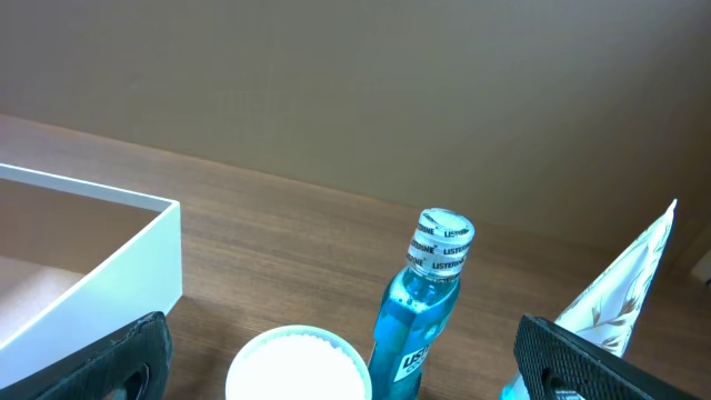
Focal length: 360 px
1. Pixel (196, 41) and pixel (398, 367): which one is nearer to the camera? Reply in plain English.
Of pixel (196, 41) and pixel (398, 367), the one in front from the camera's view is pixel (398, 367).
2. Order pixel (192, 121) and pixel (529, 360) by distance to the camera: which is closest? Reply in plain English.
Between pixel (192, 121) and pixel (529, 360), the one closer to the camera is pixel (529, 360).
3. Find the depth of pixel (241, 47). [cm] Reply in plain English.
Pixel (241, 47) has a depth from the camera of 55.5 centimetres.
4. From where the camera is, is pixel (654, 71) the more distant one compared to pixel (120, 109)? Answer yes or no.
no
